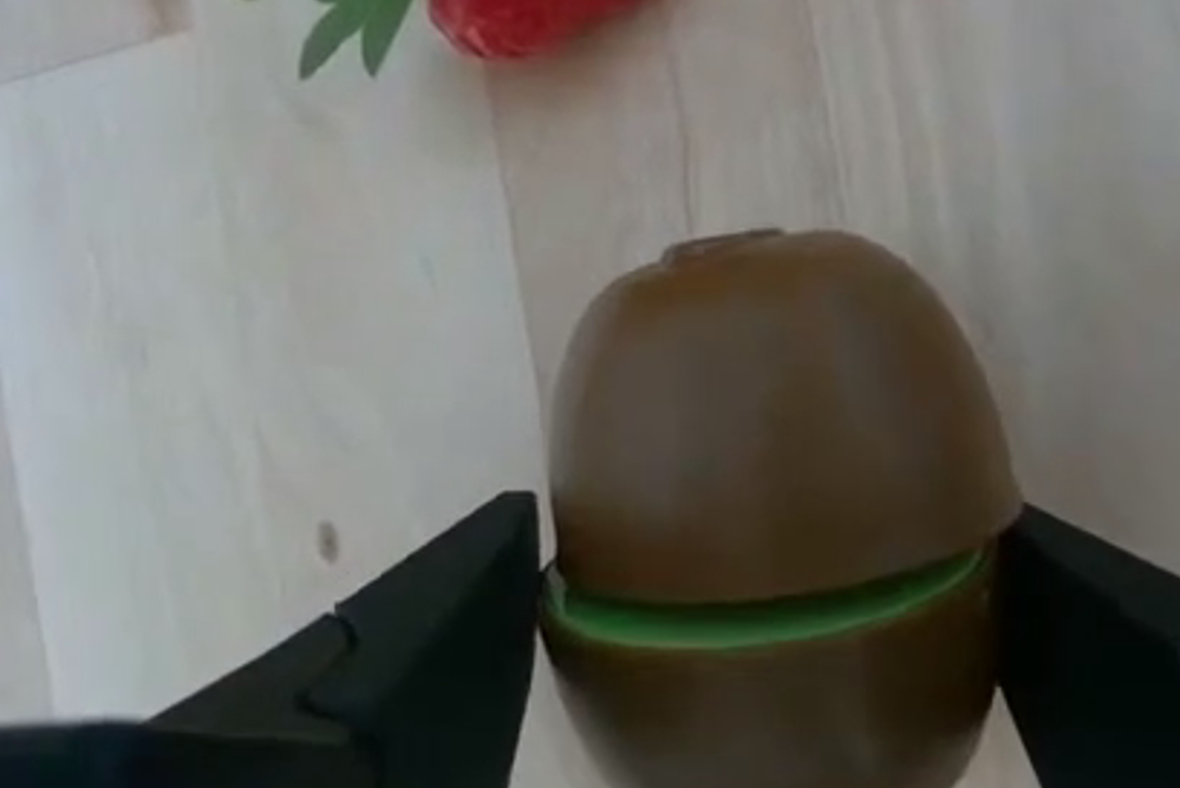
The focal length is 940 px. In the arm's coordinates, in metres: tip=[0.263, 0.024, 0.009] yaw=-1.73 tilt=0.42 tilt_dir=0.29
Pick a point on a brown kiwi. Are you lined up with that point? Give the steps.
Brown kiwi: pixel (768, 535)
Going straight down, the gripper lands at: (775, 547)
Error right in the picture ≈ 0.002 m
Error up in the picture ≈ 0.005 m
Picture right, in the arm's axes = (cos(yaw), sin(yaw)) = (cos(-1.73), sin(-1.73)) = (-0.159, -0.987)
Picture up, in the arm's axes = (-sin(yaw), cos(yaw)) = (0.987, -0.159)
Move = error right × picture right + error up × picture up = 0.002 × (-0.159, -0.987) + 0.005 × (0.987, -0.159) = (0.005, -0.003) m
Goal = tip + move = (0.263, 0.024) + (0.005, -0.003) = (0.268, 0.021) m
Length of the move = √(0.005² + (-0.003)²) = 0.006 m
Lined up (within 0.02 m)? 0.006 < 0.02, so yes
